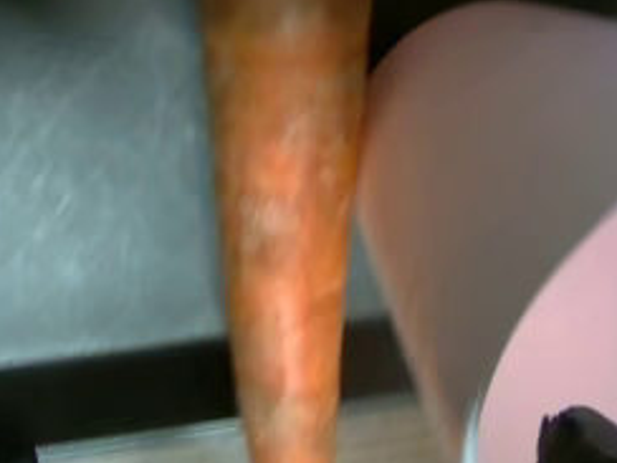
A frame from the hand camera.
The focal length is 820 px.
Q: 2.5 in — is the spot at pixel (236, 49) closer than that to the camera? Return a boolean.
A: false
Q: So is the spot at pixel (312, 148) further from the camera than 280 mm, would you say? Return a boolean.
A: false
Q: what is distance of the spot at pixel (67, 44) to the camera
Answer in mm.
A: The depth is 143 mm.
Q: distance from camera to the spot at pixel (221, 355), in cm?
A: The spot at pixel (221, 355) sits about 18.4 cm away.
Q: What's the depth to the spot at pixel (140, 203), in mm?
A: Estimated at 162 mm.
